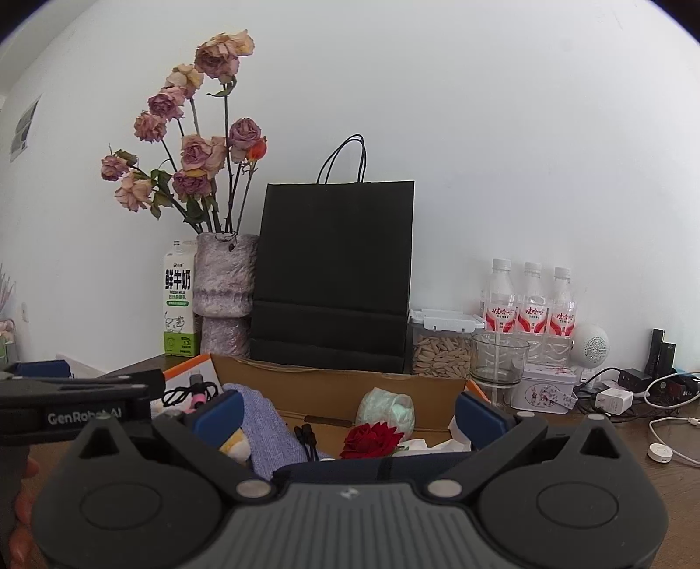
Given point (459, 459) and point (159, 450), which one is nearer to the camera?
point (159, 450)

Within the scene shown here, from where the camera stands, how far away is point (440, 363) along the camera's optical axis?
1.579 feet

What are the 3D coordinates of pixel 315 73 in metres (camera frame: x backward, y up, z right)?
(-0.565, 0.532, -0.078)

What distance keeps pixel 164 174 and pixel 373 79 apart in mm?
464

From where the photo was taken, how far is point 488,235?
54.5 cm

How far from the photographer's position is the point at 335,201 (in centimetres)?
49.3

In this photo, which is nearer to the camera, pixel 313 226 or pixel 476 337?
pixel 476 337

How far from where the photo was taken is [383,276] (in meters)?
0.479

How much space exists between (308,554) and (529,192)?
64.7 cm

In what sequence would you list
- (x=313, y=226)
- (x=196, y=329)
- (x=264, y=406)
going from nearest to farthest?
(x=264, y=406), (x=313, y=226), (x=196, y=329)

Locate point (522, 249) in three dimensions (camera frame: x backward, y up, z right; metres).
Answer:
(-0.534, 0.123, 0.316)

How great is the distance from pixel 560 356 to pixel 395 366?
30.8cm

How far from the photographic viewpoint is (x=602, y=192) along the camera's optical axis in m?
0.479

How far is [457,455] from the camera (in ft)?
0.493

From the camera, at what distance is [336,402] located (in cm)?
38.3

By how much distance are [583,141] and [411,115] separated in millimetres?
371

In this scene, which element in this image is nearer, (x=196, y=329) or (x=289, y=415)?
(x=289, y=415)

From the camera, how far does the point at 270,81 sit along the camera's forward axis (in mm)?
586

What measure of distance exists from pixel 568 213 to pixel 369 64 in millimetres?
510

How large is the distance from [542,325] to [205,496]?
574 millimetres

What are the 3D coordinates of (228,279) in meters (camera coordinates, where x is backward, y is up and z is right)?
(-0.530, 0.063, -0.211)

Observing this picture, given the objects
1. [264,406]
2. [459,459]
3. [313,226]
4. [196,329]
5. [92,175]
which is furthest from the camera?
[92,175]

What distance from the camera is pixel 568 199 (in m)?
0.500
